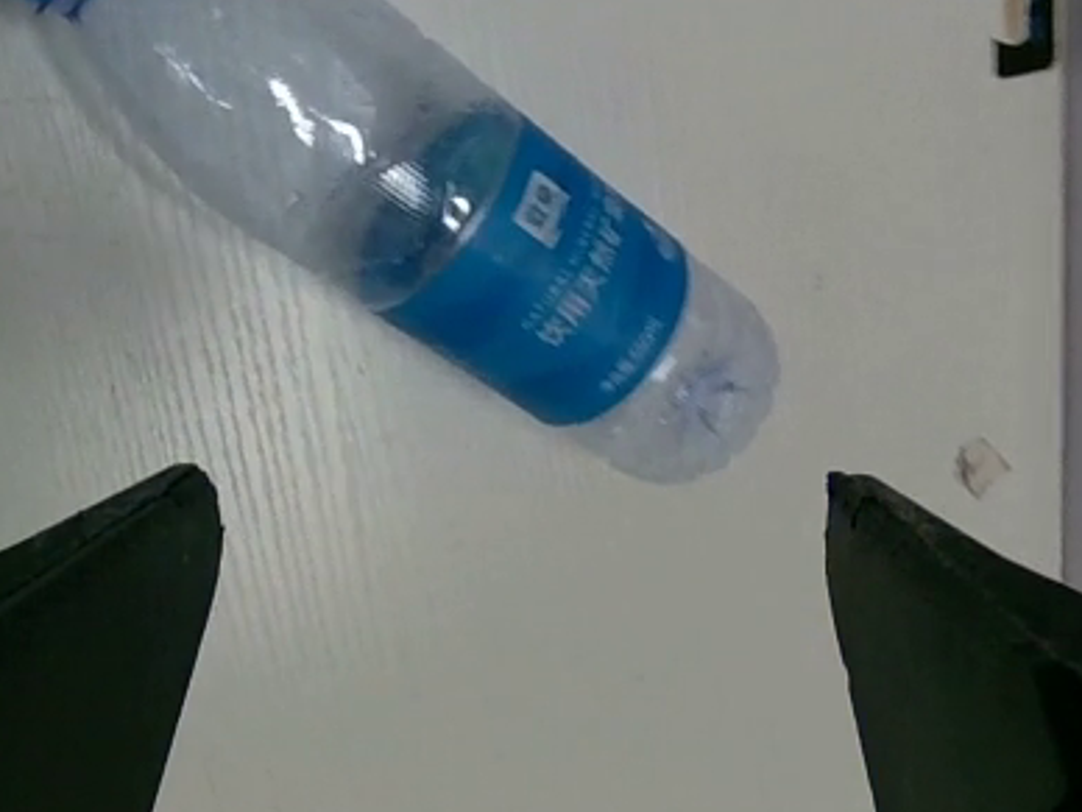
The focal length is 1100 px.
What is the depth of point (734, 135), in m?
0.356
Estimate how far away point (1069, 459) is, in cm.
46.6
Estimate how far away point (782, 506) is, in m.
0.399
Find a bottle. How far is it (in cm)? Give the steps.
Location: (288, 96)
Opposite edges: (301, 263), (445, 53)
Apparent span = sqrt((445 - 301)**2 + (263 - 53)**2) = 255 px
True span ~ 6.0 cm
Depth = focal length * true span / apparent span = 1100 * 6.0 / 255 = 25.9 cm
